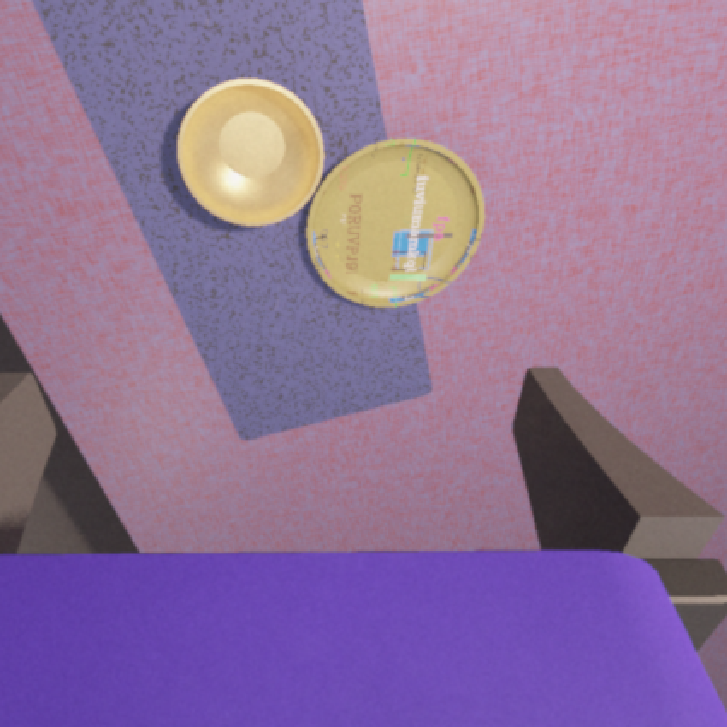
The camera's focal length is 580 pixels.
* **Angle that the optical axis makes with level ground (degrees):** 52 deg
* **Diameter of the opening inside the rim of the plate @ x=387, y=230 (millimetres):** 139 mm
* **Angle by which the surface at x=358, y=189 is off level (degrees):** 0 deg
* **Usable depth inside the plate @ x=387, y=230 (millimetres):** 12 mm
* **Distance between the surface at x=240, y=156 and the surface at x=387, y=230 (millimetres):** 135 mm
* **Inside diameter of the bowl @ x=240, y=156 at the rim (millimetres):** 98 mm
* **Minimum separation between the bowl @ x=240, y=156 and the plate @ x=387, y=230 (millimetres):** 11 mm
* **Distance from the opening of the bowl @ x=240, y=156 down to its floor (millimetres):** 28 mm
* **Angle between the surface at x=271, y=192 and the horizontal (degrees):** 37 deg
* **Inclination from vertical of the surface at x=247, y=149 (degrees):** 90 deg
